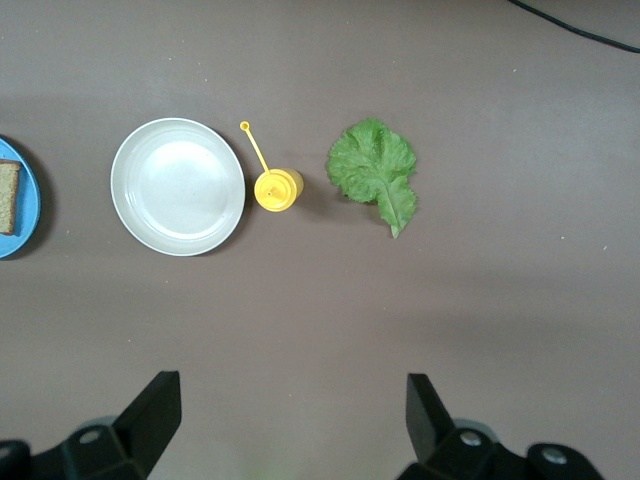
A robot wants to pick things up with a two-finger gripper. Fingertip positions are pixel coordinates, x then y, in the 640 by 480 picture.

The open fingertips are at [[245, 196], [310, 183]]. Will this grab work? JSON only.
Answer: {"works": true}

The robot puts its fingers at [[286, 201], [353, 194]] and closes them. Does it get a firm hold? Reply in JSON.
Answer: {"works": false, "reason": "finger_hits_object"}

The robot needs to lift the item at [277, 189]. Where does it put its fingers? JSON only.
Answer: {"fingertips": [[262, 219], [281, 153]]}

